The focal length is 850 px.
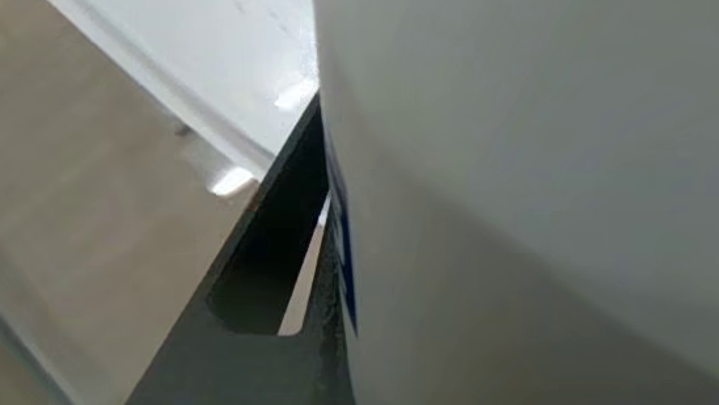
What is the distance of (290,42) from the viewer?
0.954ft

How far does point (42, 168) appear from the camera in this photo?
1.069 feet

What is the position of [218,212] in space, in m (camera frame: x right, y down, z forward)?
(-0.052, 0.003, 0.329)

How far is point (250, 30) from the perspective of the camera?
29.1 cm

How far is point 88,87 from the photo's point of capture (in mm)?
310

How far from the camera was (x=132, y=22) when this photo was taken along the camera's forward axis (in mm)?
297

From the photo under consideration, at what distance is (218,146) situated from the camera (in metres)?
0.314

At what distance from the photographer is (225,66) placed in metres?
0.298

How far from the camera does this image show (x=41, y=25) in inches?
11.90

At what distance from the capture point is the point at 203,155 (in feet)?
1.037
